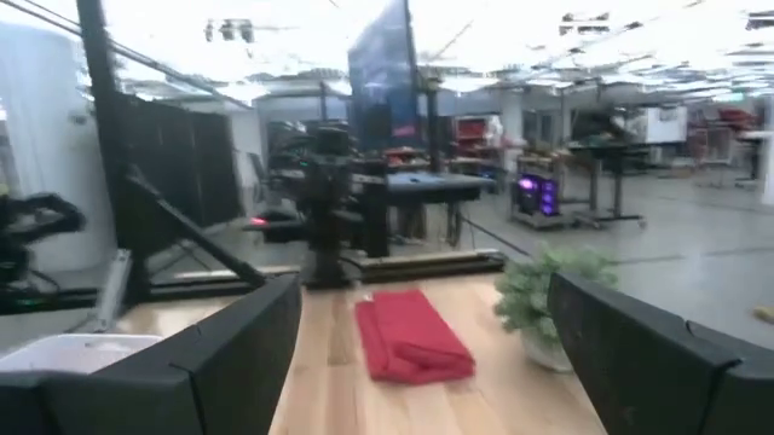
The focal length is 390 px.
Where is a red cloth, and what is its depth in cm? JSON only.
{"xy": [417, 354], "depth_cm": 47.0}
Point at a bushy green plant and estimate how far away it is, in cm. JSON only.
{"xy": [523, 313], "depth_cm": 43.5}
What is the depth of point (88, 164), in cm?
373.1
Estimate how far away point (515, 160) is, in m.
4.674
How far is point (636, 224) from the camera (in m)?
4.442
